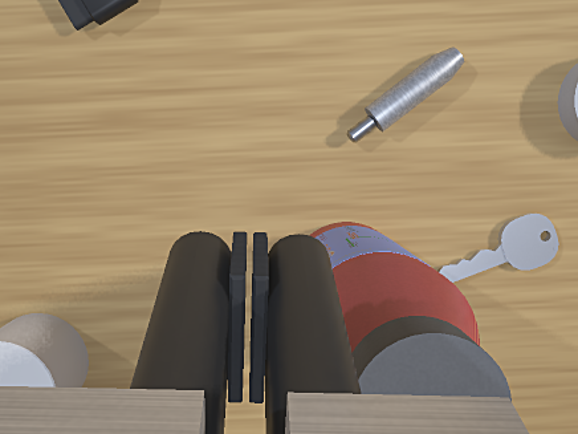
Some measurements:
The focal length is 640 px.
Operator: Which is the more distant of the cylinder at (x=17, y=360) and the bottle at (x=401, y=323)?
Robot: the cylinder
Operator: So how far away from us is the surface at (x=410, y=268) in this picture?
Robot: ~6 inches
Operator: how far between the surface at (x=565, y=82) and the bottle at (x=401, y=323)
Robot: ~6 inches
